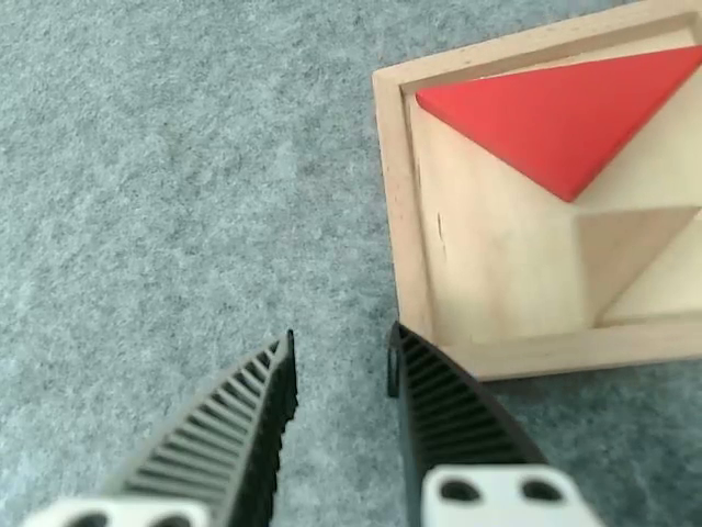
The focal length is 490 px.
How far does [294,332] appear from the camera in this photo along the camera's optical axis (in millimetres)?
170

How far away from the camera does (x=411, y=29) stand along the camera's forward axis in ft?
0.648

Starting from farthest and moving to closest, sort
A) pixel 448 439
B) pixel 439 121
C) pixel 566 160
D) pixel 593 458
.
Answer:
pixel 439 121, pixel 566 160, pixel 593 458, pixel 448 439

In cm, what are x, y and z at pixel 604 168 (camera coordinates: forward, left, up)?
(15.4, -7.9, 3.0)

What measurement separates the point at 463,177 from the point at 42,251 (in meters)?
0.182

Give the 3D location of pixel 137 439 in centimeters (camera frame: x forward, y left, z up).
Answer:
(17.6, 7.5, -6.1)

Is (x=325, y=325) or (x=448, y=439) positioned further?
(x=325, y=325)

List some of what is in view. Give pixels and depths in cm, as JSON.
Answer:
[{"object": "red triangle", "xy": [559, 111], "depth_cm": 16.0}, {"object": "tray", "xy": [397, 198], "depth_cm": 16.7}]

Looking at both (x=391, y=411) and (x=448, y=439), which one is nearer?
(x=448, y=439)

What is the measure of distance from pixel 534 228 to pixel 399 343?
6.4 centimetres

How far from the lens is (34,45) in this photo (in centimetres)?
27.0

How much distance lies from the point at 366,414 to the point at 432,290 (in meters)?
0.044

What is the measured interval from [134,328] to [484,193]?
0.138 meters

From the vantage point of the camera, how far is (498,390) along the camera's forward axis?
146mm

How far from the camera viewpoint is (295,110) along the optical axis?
20.1 cm

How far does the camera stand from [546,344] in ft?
0.460

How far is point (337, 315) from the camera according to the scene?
0.167 metres

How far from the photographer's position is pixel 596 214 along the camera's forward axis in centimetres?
15.1
